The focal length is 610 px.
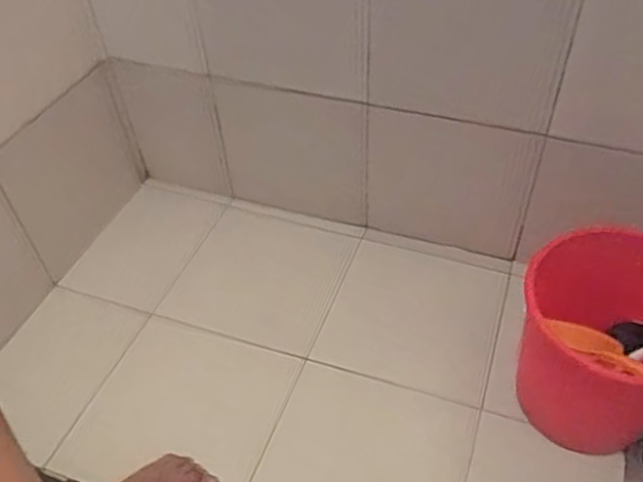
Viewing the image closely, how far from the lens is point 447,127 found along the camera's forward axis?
1.046m

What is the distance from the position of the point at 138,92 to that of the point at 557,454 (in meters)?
0.999

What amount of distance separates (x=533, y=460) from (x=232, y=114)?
0.826 metres

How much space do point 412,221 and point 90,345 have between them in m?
0.642

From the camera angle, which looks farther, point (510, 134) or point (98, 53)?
point (98, 53)

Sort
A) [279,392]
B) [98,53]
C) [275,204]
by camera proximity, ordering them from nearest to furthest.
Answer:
[279,392]
[98,53]
[275,204]

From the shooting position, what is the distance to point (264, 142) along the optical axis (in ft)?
4.048

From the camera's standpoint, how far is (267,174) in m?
1.286

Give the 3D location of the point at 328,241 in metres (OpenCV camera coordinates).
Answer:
(0.015, 0.001, 1.259)

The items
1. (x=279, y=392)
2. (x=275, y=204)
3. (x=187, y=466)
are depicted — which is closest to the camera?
(x=187, y=466)

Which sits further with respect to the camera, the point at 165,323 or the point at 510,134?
the point at 165,323

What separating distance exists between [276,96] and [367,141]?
189 mm

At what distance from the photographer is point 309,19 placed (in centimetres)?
103.3

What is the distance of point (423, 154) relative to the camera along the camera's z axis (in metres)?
1.120

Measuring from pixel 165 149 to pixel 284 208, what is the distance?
0.274m

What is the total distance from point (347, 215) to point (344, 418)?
0.444 meters

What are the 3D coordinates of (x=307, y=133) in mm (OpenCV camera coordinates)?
(-27, -207, 1181)

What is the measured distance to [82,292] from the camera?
3.769 ft

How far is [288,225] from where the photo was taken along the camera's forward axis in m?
1.292

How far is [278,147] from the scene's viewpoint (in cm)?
123.2

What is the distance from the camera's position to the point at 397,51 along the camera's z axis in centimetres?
100.0

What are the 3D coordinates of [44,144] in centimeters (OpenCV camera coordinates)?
(-54.6, -19.2, 124.7)

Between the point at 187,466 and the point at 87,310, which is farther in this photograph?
the point at 87,310
